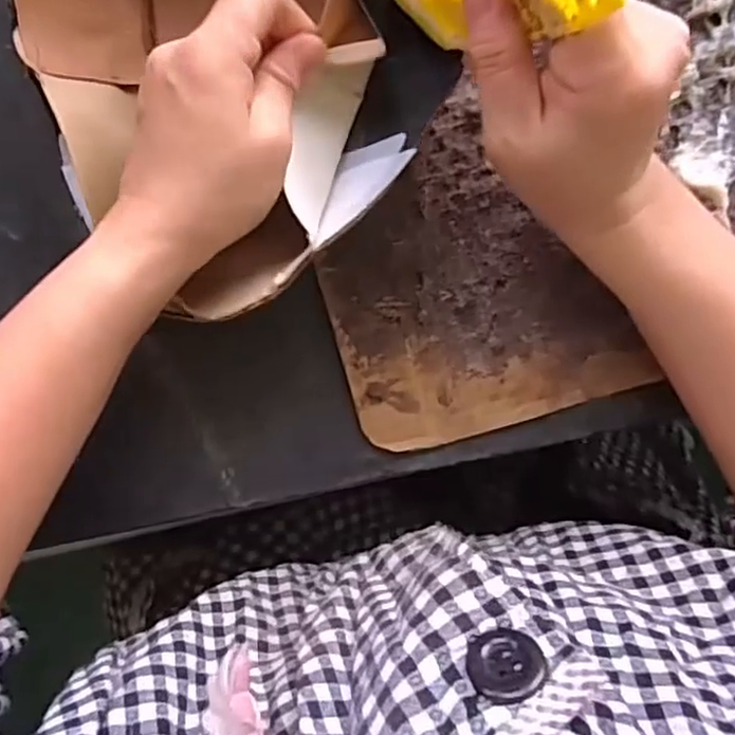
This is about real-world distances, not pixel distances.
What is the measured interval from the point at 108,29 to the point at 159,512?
0.701 feet

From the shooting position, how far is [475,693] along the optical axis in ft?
0.61

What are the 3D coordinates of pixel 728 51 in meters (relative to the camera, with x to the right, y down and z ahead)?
(0.155, -0.140, 0.302)

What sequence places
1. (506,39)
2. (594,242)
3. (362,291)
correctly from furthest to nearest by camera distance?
(362,291) → (594,242) → (506,39)

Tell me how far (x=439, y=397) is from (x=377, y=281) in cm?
5.9

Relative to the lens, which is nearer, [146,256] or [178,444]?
[146,256]

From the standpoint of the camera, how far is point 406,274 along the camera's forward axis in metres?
0.30

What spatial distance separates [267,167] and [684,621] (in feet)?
0.71

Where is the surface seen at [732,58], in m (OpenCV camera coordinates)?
(0.157, -0.137, 0.303)

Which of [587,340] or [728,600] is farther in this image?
[587,340]

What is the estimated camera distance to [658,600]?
0.28m

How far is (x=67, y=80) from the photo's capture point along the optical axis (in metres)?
0.24

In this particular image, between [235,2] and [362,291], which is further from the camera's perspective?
[362,291]

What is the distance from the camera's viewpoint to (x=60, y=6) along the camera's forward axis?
0.806 ft

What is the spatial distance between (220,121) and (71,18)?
0.10m

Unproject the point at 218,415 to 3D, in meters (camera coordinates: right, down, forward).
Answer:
(-0.070, 0.020, 0.311)

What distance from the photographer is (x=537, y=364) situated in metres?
0.32

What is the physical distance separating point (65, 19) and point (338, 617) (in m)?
0.25

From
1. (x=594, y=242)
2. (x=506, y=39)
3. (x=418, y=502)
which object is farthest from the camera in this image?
(x=418, y=502)

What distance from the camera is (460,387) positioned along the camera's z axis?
1.035ft

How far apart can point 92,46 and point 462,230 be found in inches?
6.91

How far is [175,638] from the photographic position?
258mm
